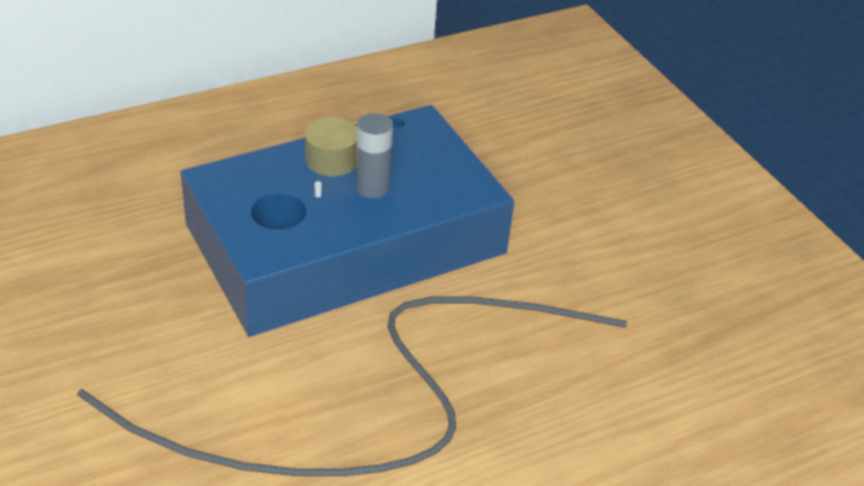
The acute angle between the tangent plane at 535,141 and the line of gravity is 90°.
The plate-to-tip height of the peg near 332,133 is 22 mm.
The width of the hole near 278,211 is 36 mm.
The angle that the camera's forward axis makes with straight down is 48°.
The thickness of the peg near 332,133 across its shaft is 37 mm.
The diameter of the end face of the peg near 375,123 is 23 mm.
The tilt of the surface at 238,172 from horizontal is 0°.
